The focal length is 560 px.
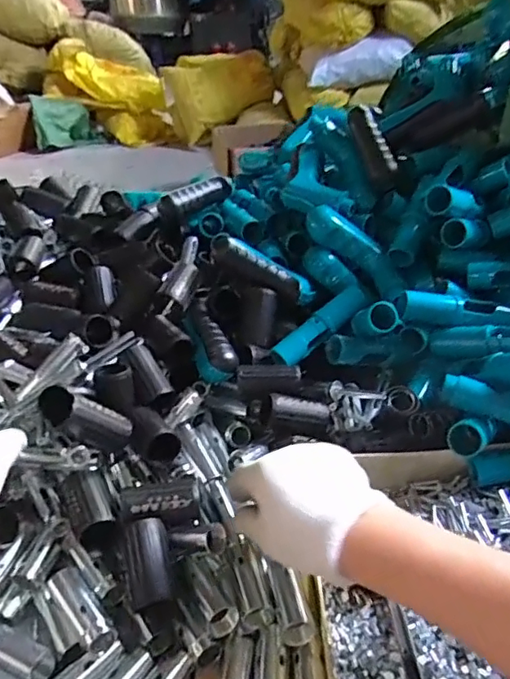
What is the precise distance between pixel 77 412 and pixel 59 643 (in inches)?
6.71

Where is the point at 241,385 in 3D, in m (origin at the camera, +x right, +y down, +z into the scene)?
(-0.013, 0.045, 0.556)

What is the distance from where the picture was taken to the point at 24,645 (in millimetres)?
409

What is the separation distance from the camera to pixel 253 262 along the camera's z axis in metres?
0.61

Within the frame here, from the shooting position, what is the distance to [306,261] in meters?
0.64

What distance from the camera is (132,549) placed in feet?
1.37

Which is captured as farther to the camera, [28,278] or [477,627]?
[28,278]

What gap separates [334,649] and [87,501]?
21.7cm

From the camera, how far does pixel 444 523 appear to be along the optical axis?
1.473ft

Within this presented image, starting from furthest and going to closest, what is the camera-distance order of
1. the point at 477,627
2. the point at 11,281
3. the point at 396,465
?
the point at 11,281 → the point at 396,465 → the point at 477,627

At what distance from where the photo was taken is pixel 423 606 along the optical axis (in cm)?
30.5

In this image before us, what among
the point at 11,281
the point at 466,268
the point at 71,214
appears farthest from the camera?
the point at 71,214

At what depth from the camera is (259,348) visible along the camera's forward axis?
57.8 cm

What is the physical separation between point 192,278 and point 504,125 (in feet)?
1.21

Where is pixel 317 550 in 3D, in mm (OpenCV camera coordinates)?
(38, 129, 336)

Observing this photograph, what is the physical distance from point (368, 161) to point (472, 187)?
125 millimetres

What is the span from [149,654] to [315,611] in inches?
4.81

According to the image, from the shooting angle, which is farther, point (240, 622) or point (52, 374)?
point (52, 374)

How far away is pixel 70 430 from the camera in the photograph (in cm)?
47.3

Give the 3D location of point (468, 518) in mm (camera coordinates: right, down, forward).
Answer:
(176, 148, 446)

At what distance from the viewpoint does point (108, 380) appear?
52.9 cm

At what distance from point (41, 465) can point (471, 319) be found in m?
0.43

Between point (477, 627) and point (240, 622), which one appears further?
point (240, 622)
